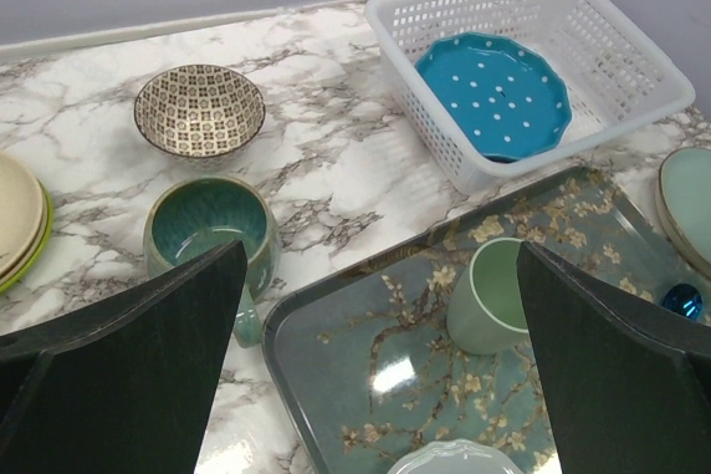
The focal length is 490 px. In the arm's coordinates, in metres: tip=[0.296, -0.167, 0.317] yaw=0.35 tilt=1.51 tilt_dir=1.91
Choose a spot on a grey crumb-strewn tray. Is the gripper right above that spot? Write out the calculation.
Grey crumb-strewn tray: at (374, 382)
Going straight down, the gripper lands at: (312, 432)
Error right in the picture ≈ 0.048 m
Error up in the picture ≈ 0.041 m
Picture right, in the arm's axes = (cos(yaw), sin(yaw)) = (cos(0.35), sin(0.35)) = (0.939, 0.343)
Picture up, in the arm's axes = (-sin(yaw), cos(yaw)) = (-0.343, 0.939)
Move = error right * picture right + error up * picture up = 0.048 * (0.939, 0.343) + 0.041 * (-0.343, 0.939) = (0.031, 0.055) m
New position = tip + move = (0.296, -0.167) + (0.031, 0.055) = (0.327, -0.112) m
Distance to move = sqrt(0.031^2 + 0.055^2) = 0.063 m
Lined up (within 0.02 m)? 0.063 >= 0.02, so no
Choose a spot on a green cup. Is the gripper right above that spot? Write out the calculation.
Green cup: at (487, 324)
Going straight down, the gripper lands at: (312, 432)
Error right in the picture ≈ 0.117 m
Error up in the picture ≈ 0.063 m
Picture right, in the arm's axes = (cos(yaw), sin(yaw)) = (cos(0.35), sin(0.35)) = (0.939, 0.343)
Picture up, in the arm's axes = (-sin(yaw), cos(yaw)) = (-0.343, 0.939)
Move = error right * picture right + error up * picture up = 0.117 * (0.939, 0.343) + 0.063 * (-0.343, 0.939) = (0.088, 0.099) m
New position = tip + move = (0.296, -0.167) + (0.088, 0.099) = (0.384, -0.068) m
Distance to move = sqrt(0.088^2 + 0.099^2) = 0.132 m
Lined up (within 0.02 m)? 0.132 >= 0.02, so no
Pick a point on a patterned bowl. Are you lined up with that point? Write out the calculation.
Patterned bowl: at (200, 111)
Going straight down, the gripper lands at: (312, 432)
Error right in the picture ≈ -0.150 m
Error up in the picture ≈ 0.295 m
Picture right, in the arm's axes = (cos(yaw), sin(yaw)) = (cos(0.35), sin(0.35)) = (0.939, 0.343)
Picture up, in the arm's axes = (-sin(yaw), cos(yaw)) = (-0.343, 0.939)
Move = error right * picture right + error up * picture up = -0.150 * (0.939, 0.343) + 0.295 * (-0.343, 0.939) = (-0.242, 0.226) m
New position = tip + move = (0.296, -0.167) + (-0.242, 0.226) = (0.054, 0.059) m
Distance to move = sqrt((-0.242)^2 + 0.226^2) = 0.331 m
Lined up (within 0.02 m)? 0.331 >= 0.02, so no
